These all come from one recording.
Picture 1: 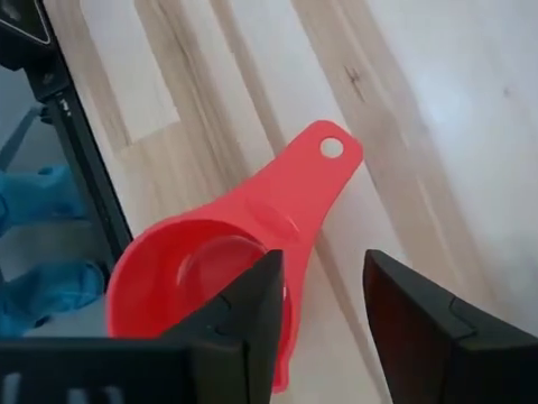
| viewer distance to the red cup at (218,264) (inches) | 7.8 |
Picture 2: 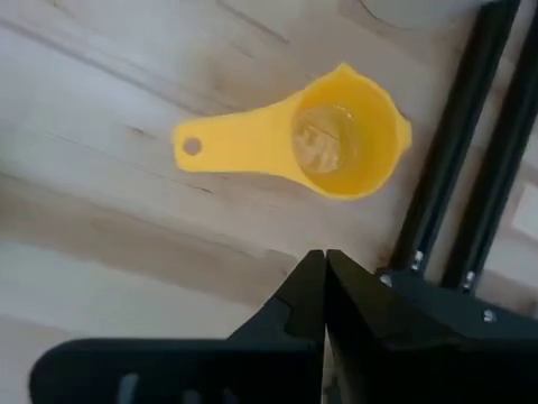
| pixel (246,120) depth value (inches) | 8.2 |
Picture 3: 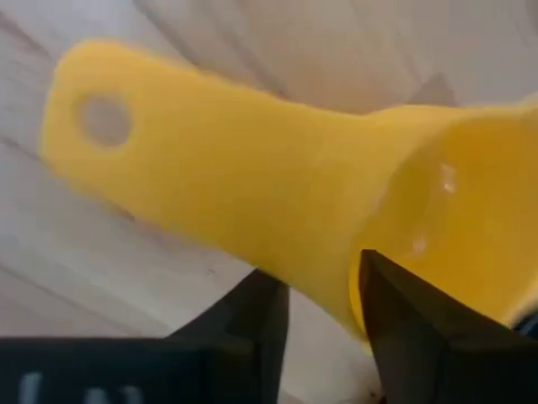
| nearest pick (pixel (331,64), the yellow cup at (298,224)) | yellow cup at (298,224) |
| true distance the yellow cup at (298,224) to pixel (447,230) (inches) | 3.1 |
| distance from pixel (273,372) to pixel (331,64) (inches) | 3.7 |
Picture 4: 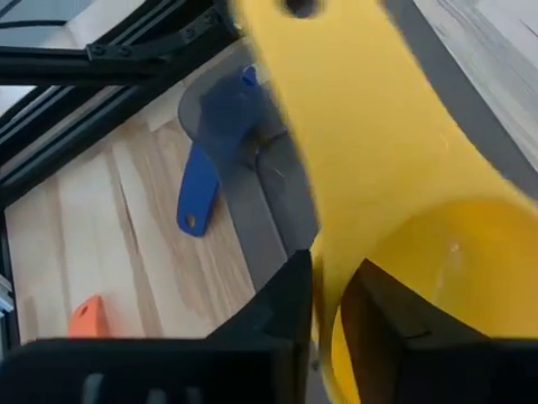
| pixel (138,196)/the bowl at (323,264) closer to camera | bowl at (323,264) |
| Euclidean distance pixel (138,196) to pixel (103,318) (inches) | 4.1 |
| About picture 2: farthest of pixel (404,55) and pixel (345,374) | pixel (404,55) |
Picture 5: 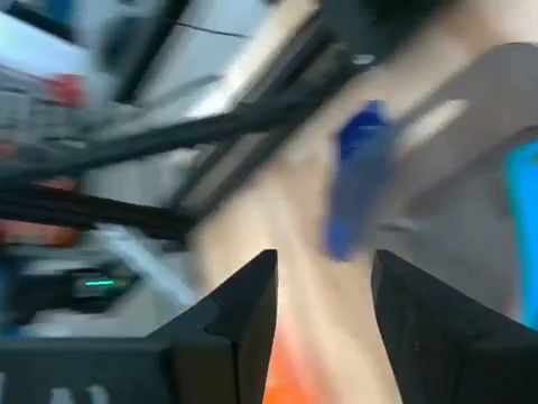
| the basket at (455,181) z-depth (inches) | 9.7 |
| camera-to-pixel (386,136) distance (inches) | 11.3 |
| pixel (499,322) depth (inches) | 2.4 |
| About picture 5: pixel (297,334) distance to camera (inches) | 12.8 |
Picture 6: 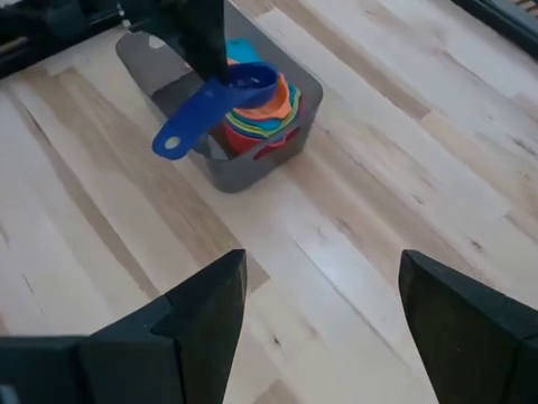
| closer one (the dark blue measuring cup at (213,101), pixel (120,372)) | pixel (120,372) |
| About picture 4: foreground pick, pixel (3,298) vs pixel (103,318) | pixel (103,318) |
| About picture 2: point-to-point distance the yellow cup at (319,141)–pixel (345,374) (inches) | 8.0 |
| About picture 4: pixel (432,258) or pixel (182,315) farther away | pixel (182,315) |
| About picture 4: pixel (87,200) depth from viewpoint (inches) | 13.7 |
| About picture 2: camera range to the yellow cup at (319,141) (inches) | 10.4 |
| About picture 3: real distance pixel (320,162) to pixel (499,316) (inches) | 3.6 |
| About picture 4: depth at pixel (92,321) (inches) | 11.5 |
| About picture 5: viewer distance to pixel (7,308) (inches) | 21.3 |
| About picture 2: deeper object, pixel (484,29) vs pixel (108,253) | pixel (484,29) |
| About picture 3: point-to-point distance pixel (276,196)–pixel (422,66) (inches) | 3.5 |
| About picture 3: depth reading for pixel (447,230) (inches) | 5.1 |
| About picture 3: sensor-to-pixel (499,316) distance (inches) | 4.6 |
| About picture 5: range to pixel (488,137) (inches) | 9.2 |
